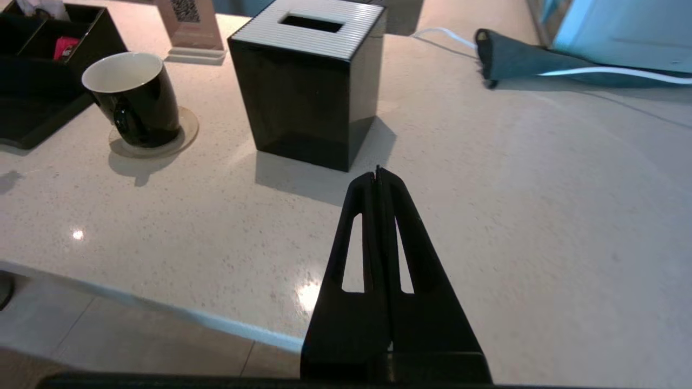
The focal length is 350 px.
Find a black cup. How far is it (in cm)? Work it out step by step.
Position in the image: (132, 98)
Edges: (110, 121), (169, 80)
Apparent size = sqrt((169 - 110)^2 + (121 - 80)^2) = 72 px
Physical size: about 8.4 cm
Distance from the camera = focal length * physical size / apparent size = 350 * 8.4 / 72 = 40.8 cm
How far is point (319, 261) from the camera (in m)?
0.37
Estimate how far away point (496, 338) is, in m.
0.32
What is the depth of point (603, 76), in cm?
57.2
